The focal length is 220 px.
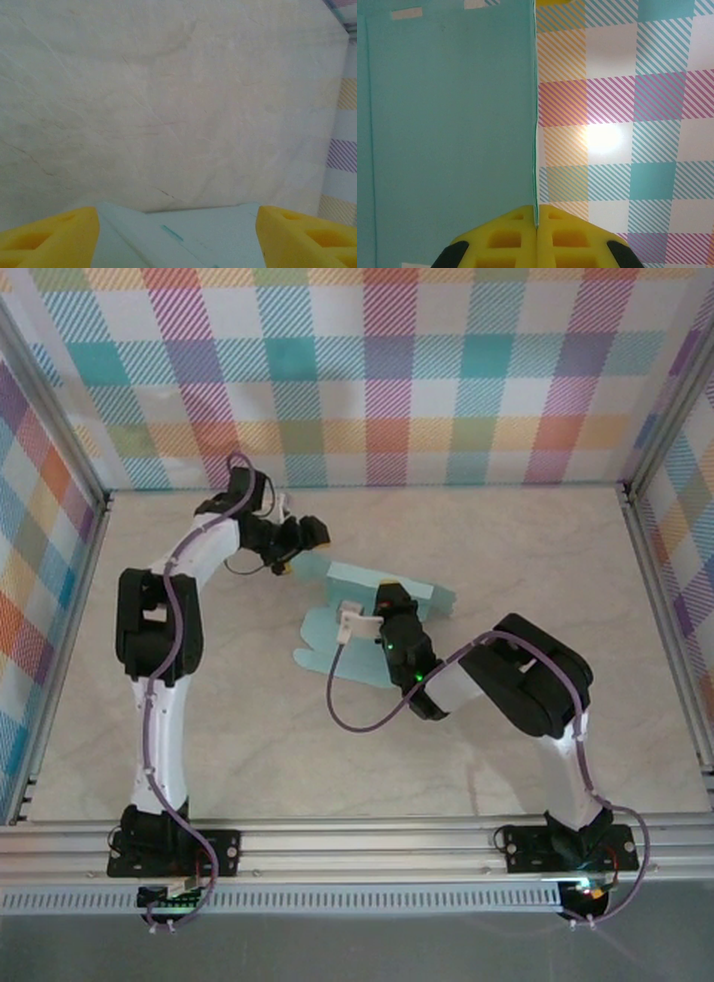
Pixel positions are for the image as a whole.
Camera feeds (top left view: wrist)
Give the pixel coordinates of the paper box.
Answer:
(212, 234)

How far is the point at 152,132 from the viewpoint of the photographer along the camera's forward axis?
0.16 meters

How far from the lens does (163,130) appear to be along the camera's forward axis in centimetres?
16.9

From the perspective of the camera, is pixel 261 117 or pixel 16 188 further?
pixel 261 117

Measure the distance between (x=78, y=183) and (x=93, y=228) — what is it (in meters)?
0.05

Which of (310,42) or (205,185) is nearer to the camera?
(205,185)

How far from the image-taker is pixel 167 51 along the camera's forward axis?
15.9 cm

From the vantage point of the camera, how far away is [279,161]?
35.0 centimetres

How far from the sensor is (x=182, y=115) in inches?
7.11

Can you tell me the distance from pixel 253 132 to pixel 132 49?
18.9 cm

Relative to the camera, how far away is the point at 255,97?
0.26 m

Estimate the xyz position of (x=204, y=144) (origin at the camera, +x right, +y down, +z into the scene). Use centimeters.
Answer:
(2.7, 0.9, 20.7)

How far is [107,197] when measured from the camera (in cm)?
14.5

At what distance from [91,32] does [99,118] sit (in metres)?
0.05

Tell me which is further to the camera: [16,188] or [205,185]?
[205,185]

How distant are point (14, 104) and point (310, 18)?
411mm

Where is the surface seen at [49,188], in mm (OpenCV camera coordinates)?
(-69, 29, 119)

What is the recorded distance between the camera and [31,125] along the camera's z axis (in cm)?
10.8
